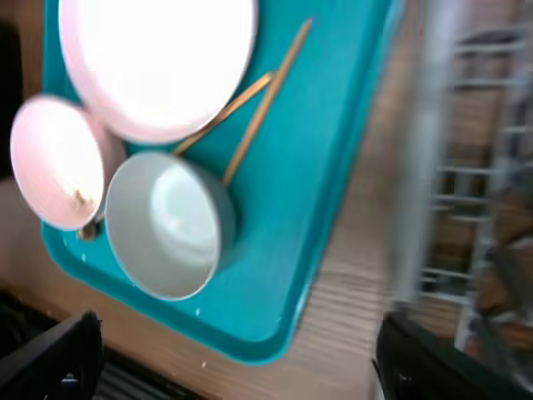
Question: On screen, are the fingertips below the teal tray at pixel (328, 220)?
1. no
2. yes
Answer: 2

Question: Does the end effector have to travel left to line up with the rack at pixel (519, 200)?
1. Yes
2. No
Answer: 2

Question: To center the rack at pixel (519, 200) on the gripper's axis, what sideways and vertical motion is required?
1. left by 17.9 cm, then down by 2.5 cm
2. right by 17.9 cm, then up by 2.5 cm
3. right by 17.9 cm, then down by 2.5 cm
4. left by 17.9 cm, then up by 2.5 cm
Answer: 3

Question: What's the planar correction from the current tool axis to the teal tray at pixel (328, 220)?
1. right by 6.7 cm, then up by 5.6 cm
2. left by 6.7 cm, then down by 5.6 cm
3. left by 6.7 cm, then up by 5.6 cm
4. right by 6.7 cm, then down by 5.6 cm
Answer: 4

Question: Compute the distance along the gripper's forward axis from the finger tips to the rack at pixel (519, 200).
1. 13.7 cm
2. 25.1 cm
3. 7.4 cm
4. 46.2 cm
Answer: 1

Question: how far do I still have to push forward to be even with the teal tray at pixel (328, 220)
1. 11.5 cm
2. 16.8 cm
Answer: 2

